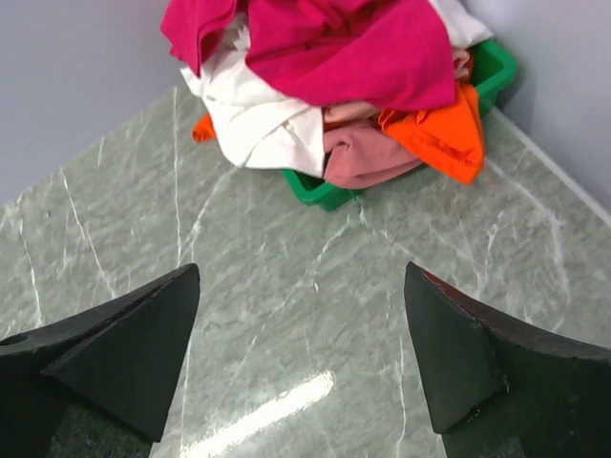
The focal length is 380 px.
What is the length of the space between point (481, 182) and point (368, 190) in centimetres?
11.6

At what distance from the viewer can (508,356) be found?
69 millimetres

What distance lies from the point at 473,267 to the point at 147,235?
15.95 inches

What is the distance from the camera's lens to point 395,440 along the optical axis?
31.9 cm

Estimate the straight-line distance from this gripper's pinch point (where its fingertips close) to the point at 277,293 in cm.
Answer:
26.8

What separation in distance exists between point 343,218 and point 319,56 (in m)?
0.168

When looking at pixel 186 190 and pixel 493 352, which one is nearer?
pixel 493 352

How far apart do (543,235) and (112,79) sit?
0.608 m

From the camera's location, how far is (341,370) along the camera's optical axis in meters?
0.356

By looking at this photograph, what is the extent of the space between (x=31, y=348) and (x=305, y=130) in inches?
13.64

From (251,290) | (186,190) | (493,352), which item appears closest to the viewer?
(493,352)

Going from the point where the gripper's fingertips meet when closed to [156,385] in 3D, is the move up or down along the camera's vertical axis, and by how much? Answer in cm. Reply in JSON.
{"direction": "down", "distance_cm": 2.8}

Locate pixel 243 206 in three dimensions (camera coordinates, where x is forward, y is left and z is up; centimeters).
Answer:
(47.0, 8.7, 2.6)

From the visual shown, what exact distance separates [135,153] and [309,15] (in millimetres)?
367

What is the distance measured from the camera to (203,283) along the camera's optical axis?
445mm

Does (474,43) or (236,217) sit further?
(236,217)

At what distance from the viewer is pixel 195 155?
532 millimetres

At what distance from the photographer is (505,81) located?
0.351 m

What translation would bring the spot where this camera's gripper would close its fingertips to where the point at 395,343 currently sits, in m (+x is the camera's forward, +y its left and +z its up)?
(0.200, -0.082, -0.091)

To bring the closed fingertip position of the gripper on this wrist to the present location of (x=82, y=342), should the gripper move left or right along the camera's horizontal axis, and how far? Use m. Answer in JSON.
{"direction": "left", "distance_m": 0.043}

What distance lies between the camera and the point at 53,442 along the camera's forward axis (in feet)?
0.232

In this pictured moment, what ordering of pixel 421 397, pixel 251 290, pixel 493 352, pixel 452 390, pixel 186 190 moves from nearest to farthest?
pixel 493 352, pixel 452 390, pixel 421 397, pixel 251 290, pixel 186 190

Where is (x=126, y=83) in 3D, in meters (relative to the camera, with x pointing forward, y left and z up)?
(0.576, 0.290, 0.223)

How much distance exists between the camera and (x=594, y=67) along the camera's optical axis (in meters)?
0.287

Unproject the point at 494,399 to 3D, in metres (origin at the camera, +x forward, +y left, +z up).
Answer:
(0.075, -0.036, -0.035)

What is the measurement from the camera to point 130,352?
0.095 m
